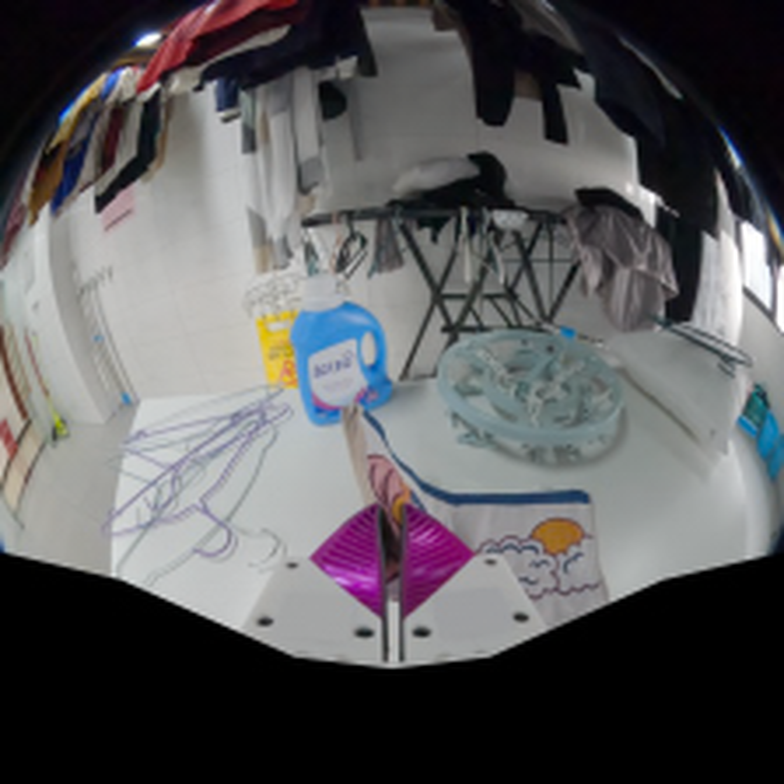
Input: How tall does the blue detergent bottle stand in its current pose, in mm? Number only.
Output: 219
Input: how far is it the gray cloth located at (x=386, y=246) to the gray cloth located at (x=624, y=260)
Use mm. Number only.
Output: 921
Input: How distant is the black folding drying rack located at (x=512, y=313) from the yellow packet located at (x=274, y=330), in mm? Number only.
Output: 1232
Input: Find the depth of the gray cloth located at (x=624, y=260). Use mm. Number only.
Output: 778
